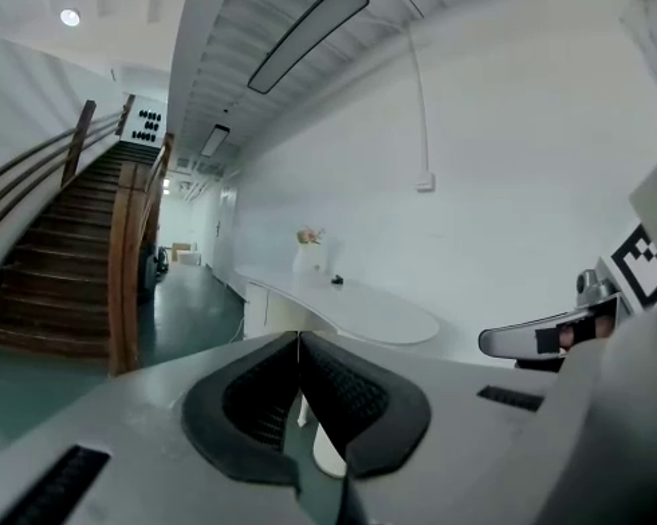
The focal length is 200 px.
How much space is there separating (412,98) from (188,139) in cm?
365.4

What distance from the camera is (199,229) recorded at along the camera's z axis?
170.93 inches

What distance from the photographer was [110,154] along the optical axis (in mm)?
2162

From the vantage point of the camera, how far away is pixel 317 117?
5.056ft

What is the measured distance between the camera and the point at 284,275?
3.941 feet

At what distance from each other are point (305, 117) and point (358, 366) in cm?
216.7

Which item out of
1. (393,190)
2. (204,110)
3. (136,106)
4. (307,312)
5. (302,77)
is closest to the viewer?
(393,190)

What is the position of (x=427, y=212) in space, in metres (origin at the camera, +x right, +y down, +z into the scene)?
(0.488, -0.234, 0.948)

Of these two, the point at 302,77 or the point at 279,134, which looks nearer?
the point at 302,77

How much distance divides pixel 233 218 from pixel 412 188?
2.76 metres

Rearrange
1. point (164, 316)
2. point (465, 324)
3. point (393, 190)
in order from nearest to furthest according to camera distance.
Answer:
1. point (465, 324)
2. point (393, 190)
3. point (164, 316)

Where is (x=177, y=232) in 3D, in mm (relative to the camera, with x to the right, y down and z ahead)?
(-3611, -646, 4015)

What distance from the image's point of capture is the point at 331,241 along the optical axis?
1.41 meters

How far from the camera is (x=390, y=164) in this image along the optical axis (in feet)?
3.52

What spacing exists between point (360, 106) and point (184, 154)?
12.694ft

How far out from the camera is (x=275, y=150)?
2.06 meters

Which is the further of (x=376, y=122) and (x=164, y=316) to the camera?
(x=164, y=316)

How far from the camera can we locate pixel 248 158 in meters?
2.68

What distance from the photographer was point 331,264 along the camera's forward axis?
4.607ft

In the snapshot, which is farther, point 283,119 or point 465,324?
point 283,119

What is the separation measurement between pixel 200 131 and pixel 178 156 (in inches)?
49.82

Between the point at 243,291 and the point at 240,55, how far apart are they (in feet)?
8.74

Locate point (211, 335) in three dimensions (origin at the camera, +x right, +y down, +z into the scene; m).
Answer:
(-1.035, 0.699, 1.628)
